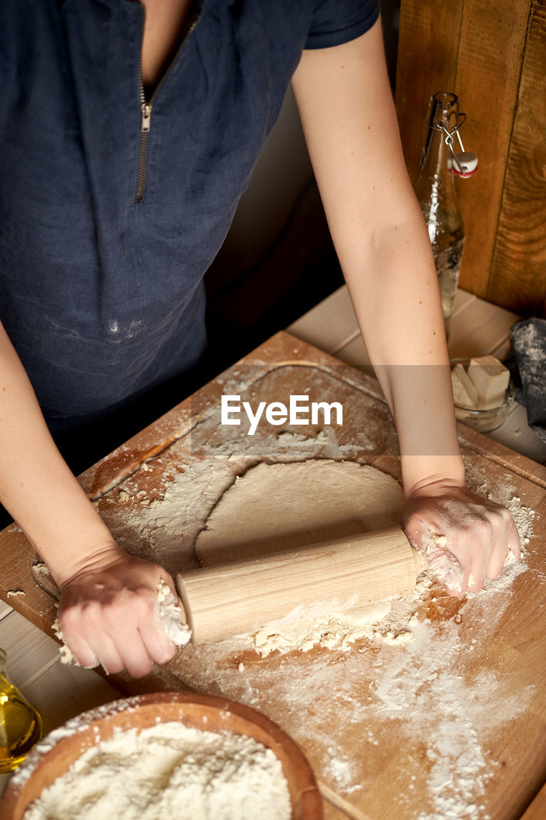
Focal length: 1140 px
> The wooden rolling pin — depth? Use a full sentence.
The estimated depth of the wooden rolling pin from the camera is 98.7 cm.
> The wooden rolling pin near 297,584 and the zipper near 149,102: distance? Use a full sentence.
The estimated distance from the zipper near 149,102 to the wooden rolling pin near 297,584 is 42.9 cm.
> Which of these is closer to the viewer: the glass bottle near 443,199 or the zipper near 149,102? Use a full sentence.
Of the two, the glass bottle near 443,199 and the zipper near 149,102, the one nearest the camera is the zipper.
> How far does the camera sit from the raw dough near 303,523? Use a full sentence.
The raw dough near 303,523 lies at roughly 109.3 cm from the camera.
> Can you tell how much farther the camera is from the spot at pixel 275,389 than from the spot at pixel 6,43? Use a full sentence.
With the spot at pixel 6,43 set to zero depth, the spot at pixel 275,389 sits at 35.7 cm.
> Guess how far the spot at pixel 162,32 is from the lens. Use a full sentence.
The distance from the camera to the spot at pixel 162,32 is 99.3 cm.
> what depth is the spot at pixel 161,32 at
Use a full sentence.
The spot at pixel 161,32 sits 99.3 cm from the camera.
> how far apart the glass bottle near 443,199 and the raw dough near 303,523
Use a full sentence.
A straight line from the glass bottle near 443,199 to the raw dough near 303,523 would be 42.7 cm long.
